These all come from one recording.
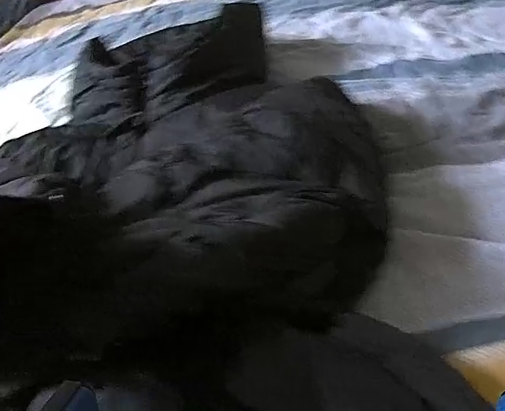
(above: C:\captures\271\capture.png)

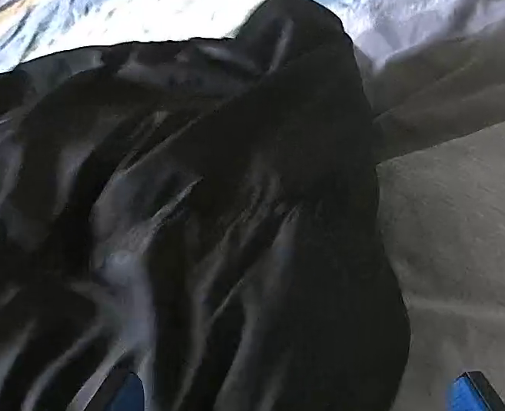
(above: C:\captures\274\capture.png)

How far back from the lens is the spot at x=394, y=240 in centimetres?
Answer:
26.0
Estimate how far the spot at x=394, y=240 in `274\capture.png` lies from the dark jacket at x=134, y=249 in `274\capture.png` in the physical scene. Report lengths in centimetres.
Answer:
15.3
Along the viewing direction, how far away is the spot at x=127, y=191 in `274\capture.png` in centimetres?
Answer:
18.7
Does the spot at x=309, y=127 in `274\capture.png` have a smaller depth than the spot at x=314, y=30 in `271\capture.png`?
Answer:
yes
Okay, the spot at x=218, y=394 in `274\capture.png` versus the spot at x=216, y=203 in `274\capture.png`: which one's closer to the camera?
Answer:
spot at x=218, y=394 in `274\capture.png`
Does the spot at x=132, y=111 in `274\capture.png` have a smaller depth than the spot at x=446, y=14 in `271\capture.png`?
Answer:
yes
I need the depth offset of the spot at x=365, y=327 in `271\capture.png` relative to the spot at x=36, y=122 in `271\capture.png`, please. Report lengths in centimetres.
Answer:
-47.0
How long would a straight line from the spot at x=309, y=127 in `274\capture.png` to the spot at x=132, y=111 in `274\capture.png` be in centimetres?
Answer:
8.2
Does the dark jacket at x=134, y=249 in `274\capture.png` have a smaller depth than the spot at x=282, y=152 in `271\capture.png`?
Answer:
yes
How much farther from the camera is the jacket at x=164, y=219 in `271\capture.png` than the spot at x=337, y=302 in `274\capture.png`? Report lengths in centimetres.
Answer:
16.0
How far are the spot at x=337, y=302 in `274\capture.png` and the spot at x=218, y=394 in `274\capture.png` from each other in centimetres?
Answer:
4.9
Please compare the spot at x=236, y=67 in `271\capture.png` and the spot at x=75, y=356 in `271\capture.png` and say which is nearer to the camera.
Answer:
spot at x=75, y=356 in `271\capture.png`
